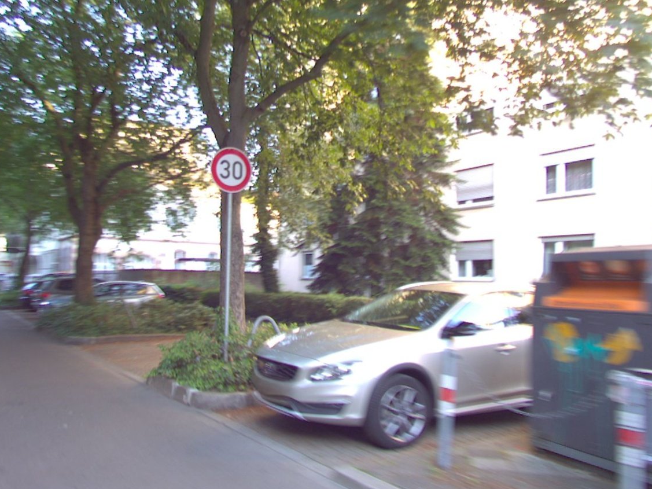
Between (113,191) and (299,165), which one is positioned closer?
(299,165)

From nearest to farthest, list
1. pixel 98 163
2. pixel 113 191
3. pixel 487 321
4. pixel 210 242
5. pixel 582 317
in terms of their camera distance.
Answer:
pixel 582 317
pixel 487 321
pixel 98 163
pixel 113 191
pixel 210 242

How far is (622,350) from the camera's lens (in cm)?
439

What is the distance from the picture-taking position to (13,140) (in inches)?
648

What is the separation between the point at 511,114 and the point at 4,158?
568 inches

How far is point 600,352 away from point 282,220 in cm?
1028

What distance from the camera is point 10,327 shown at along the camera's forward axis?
60.6 feet

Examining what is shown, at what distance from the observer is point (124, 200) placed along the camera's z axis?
60.4 feet

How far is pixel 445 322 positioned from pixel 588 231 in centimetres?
1384

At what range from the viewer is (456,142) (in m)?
10.4

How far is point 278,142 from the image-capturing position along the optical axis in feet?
44.6

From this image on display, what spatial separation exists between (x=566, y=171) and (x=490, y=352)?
1602 centimetres

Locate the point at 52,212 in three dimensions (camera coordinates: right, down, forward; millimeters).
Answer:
(-10888, -1273, 22072)

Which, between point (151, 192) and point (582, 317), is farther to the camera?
point (151, 192)

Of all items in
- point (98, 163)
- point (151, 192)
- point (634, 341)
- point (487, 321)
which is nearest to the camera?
point (634, 341)

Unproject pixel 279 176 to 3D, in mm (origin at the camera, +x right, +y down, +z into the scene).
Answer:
(-927, -1284, 11184)

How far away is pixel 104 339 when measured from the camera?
1340 cm

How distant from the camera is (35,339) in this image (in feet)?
48.5

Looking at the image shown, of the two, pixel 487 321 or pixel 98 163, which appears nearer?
pixel 487 321

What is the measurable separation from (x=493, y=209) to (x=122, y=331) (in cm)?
1427

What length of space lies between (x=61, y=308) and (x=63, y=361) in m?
7.12

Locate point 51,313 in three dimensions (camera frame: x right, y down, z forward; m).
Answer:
(-7.93, 1.94, 15.99)

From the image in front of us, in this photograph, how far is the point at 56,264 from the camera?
4900cm
